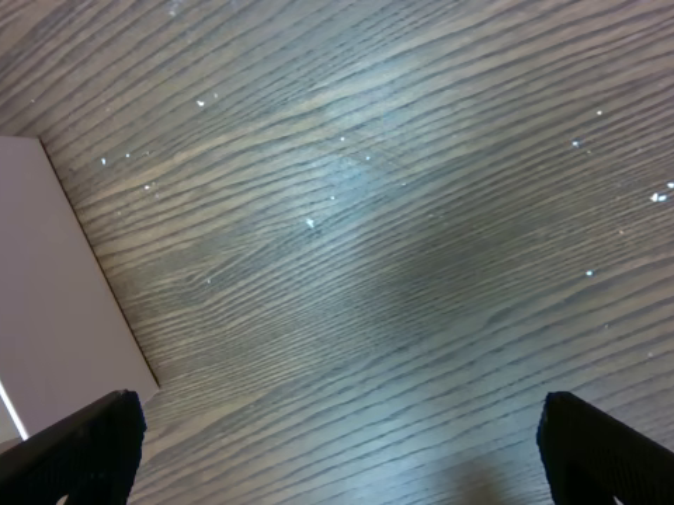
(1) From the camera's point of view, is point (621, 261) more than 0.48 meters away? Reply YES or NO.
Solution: NO
